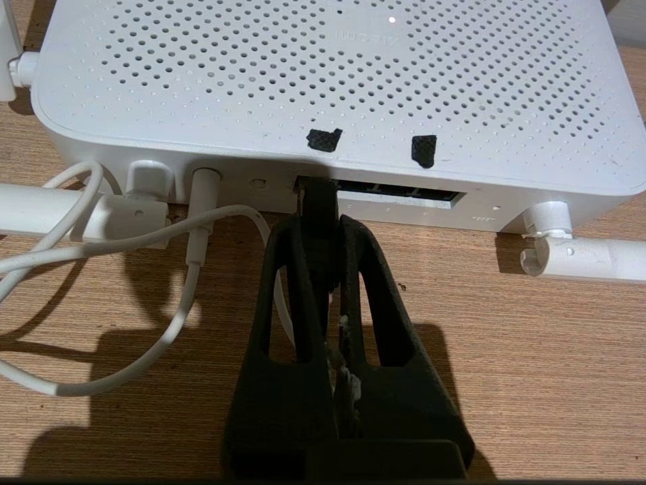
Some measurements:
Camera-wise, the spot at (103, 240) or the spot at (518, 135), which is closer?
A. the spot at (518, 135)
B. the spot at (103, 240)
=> B
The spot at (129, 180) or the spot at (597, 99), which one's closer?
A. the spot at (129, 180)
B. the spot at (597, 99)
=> A
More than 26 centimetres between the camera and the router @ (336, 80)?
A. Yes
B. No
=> B
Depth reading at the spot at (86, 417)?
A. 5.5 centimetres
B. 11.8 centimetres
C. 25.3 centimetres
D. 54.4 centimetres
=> B
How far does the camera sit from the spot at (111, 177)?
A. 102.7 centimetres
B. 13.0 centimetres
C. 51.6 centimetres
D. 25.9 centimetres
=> B
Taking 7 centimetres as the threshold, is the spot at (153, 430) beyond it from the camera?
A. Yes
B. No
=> A
